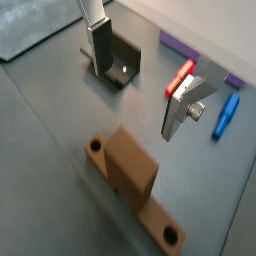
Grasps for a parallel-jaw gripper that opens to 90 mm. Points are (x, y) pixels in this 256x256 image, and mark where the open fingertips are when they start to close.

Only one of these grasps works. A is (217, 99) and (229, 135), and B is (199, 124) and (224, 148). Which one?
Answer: A

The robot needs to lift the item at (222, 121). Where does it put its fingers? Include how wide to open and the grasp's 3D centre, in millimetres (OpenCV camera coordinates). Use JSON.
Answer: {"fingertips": [[213, 111], [235, 126]], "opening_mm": 45, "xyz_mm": [205, -15, 320]}

